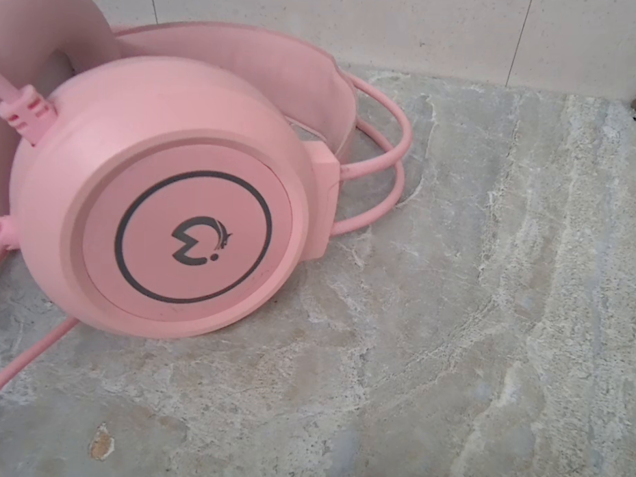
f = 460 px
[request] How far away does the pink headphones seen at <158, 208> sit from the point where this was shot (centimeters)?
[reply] About 16.5 centimeters
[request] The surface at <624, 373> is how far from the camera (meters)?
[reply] About 0.197 meters
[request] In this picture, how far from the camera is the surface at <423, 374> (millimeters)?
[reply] About 199 millimeters
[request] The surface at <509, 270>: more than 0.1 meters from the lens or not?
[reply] Yes
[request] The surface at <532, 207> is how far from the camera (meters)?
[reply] About 0.282 meters
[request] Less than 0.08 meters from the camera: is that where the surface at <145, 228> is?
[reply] No
